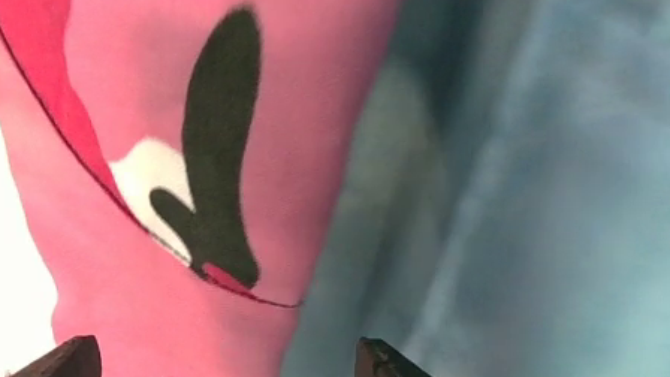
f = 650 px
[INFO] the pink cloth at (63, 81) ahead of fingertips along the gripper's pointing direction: 52 mm.
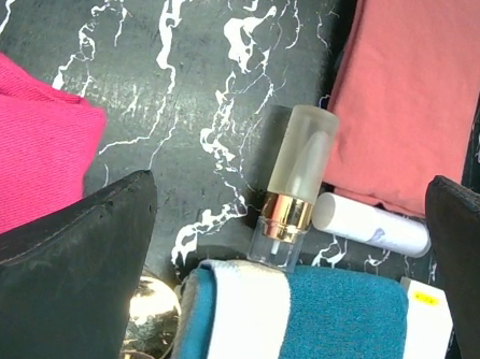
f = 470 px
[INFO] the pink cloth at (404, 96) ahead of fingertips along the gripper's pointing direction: 197 mm.
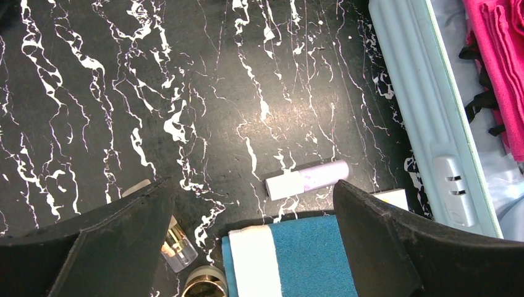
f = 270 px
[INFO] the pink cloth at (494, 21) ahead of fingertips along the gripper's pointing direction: 254 mm.
